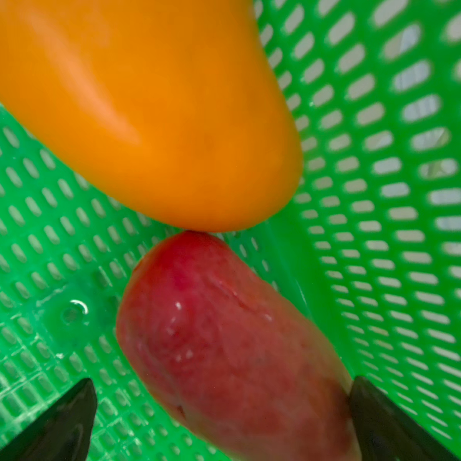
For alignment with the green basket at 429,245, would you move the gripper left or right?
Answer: right
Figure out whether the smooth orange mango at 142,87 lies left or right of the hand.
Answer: left
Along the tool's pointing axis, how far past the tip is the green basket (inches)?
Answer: 0.2 inches
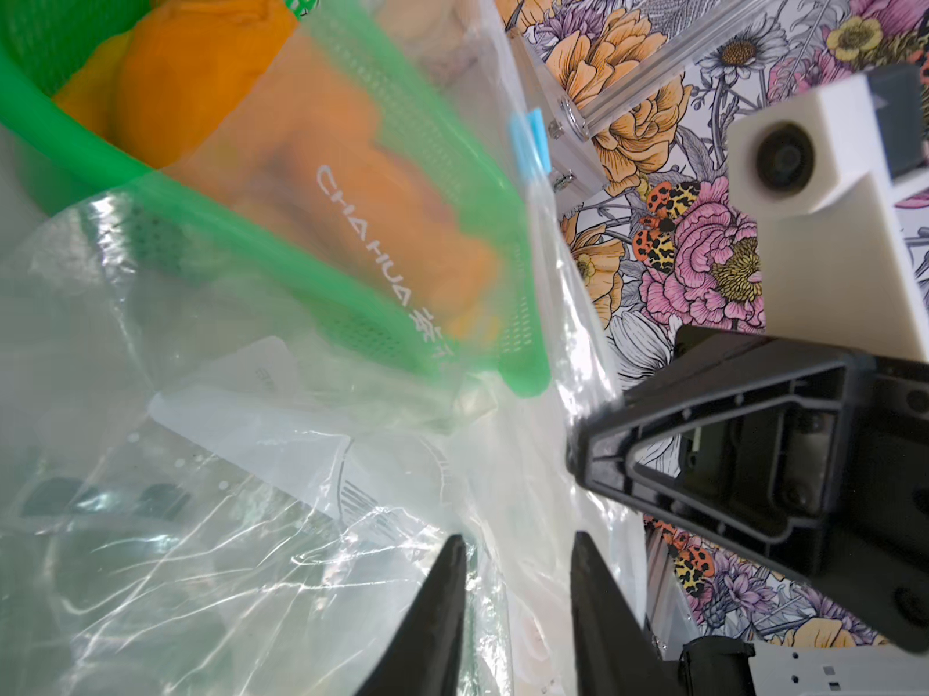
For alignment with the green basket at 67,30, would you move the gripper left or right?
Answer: left
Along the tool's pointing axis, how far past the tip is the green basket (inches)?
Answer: 6.7 inches
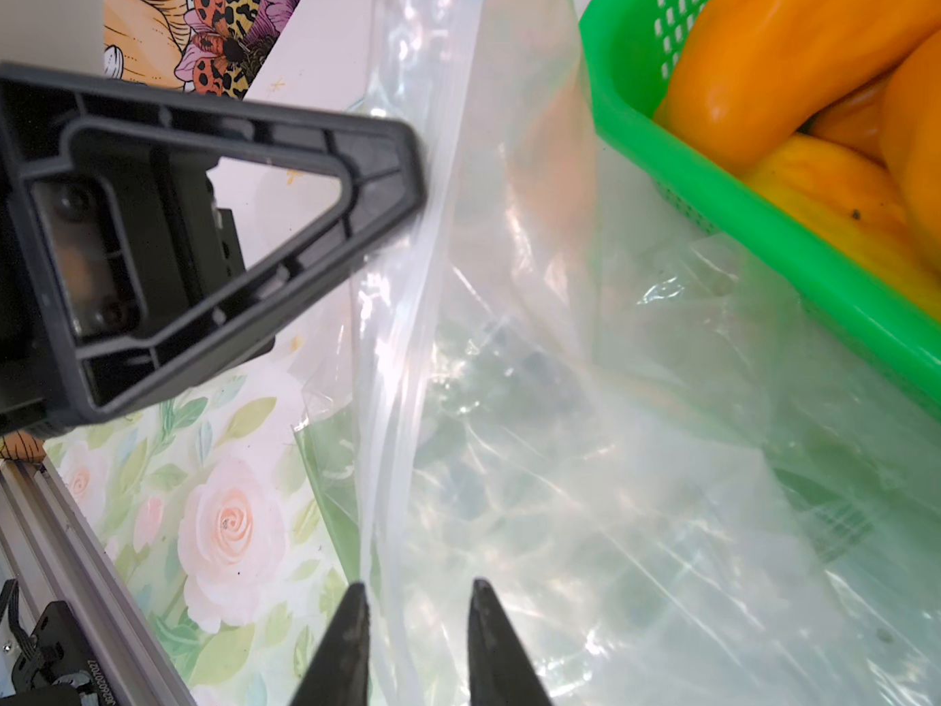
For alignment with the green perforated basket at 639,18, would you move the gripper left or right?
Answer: right
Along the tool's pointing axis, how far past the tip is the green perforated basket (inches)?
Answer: 8.2 inches
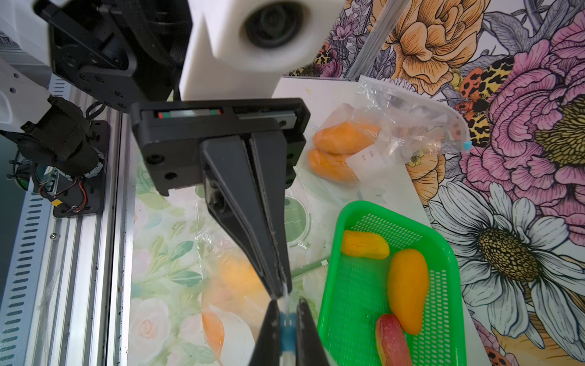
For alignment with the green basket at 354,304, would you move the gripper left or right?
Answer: right
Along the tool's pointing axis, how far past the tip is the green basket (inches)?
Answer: 8.7 inches
